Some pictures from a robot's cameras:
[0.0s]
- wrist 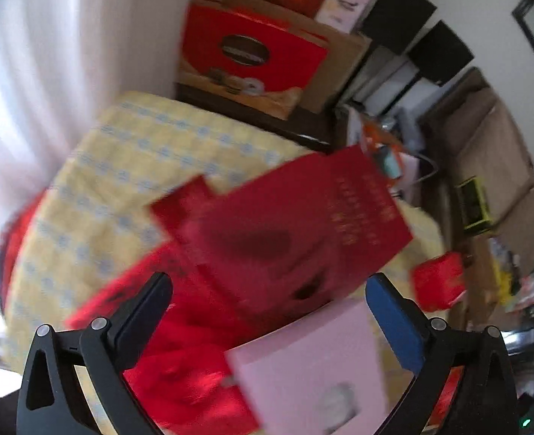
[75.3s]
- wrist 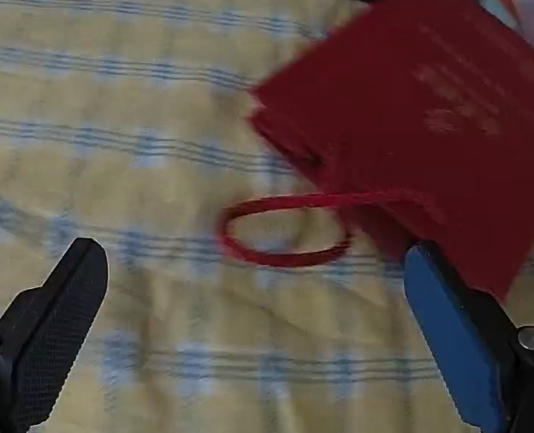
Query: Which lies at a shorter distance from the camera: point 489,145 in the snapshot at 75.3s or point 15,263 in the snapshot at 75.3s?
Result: point 15,263 in the snapshot at 75.3s
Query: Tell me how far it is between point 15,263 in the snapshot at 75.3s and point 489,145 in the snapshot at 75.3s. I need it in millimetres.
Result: 216
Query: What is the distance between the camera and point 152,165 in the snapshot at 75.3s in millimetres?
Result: 193
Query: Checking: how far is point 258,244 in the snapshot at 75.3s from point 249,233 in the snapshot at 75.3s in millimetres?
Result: 6
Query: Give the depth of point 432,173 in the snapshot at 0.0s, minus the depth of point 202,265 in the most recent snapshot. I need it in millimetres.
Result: 471
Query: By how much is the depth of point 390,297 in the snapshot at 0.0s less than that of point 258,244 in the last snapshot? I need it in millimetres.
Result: 106
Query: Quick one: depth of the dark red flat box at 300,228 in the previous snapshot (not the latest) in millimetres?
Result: 161
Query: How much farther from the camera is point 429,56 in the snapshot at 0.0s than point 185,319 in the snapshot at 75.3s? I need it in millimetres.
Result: 320
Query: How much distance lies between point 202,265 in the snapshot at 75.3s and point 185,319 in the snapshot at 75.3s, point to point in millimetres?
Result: 23
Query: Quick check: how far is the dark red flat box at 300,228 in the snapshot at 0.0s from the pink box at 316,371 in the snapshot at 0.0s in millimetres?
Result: 110
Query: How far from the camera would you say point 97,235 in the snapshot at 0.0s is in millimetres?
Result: 176
